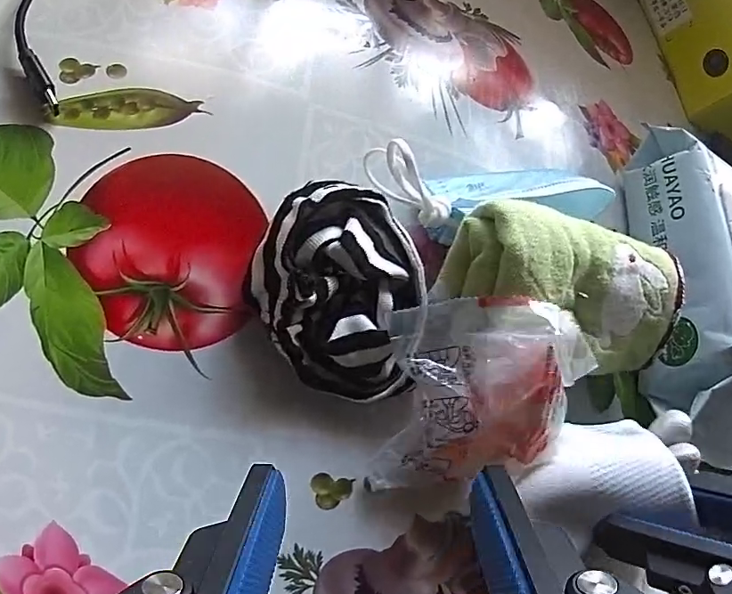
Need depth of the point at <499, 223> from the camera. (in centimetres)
~16.6cm
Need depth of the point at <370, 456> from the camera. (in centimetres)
~17.8cm
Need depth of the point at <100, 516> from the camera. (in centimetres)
~13.6cm
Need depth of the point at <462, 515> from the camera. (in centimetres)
~18.6cm
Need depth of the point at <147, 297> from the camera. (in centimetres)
~16.0cm
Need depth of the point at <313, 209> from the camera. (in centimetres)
~15.9cm
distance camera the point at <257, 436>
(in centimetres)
~16.4cm
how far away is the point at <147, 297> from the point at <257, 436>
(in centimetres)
~5.5cm
